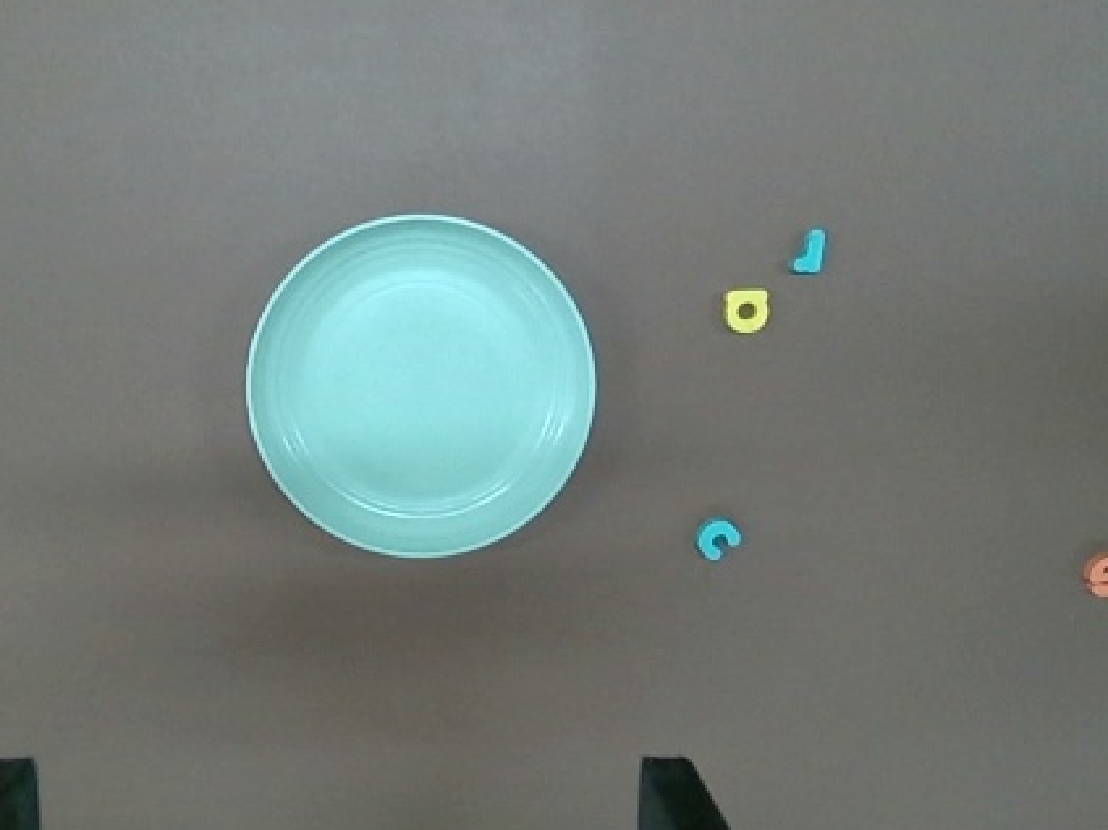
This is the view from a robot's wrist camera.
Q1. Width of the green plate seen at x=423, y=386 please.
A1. 19.8 cm

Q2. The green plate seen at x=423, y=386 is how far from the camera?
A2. 59.6 cm

